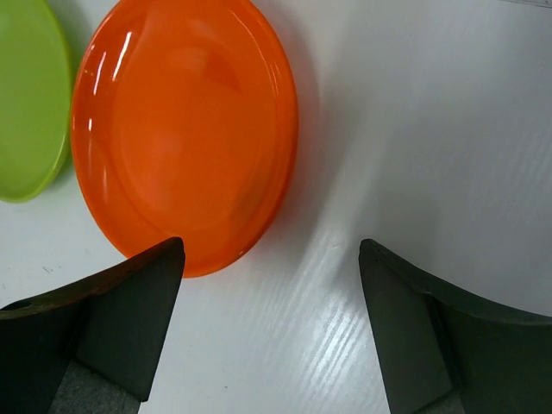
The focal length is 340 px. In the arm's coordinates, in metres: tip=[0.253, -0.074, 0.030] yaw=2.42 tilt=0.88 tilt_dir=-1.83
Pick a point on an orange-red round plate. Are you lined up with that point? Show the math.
Orange-red round plate: pixel (185, 135)
Where the gripper would land, going straight down: (290, 240)
Error right in the image ≈ -0.062 m
Error up in the image ≈ 0.052 m
Image right, in the arm's axes = (cos(yaw), sin(yaw)) = (cos(2.42), sin(2.42)) = (-0.751, 0.661)
Image up, in the arm's axes = (-sin(yaw), cos(yaw)) = (-0.661, -0.751)
Move = error right × image right + error up × image up = -0.062 × (-0.751, 0.661) + 0.052 × (-0.661, -0.751) = (0.012, -0.080) m
Target = tip + move = (0.253, -0.074) + (0.012, -0.080) = (0.265, -0.154) m
Length of the move = √(0.012² + (-0.080)²) = 0.081 m
Lined up (within 0.02 m)? 0.081 ≥ 0.02, so no
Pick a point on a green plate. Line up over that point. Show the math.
Green plate: pixel (35, 66)
Where the gripper would land, going straight down: (290, 240)
Error right in the image ≈ -0.193 m
Error up in the image ≈ 0.104 m
Image right, in the arm's axes = (cos(yaw), sin(yaw)) = (cos(2.42), sin(2.42)) = (-0.751, 0.661)
Image up, in the arm's axes = (-sin(yaw), cos(yaw)) = (-0.661, -0.751)
Move = error right × image right + error up × image up = -0.193 × (-0.751, 0.661) + 0.104 × (-0.661, -0.751) = (0.076, -0.206) m
Target = tip + move = (0.253, -0.074) + (0.076, -0.206) = (0.329, -0.280) m
Length of the move = √(0.076² + (-0.206)²) = 0.220 m
Lined up to begin with (within 0.02 m)? 0.220 ≥ 0.02, so no
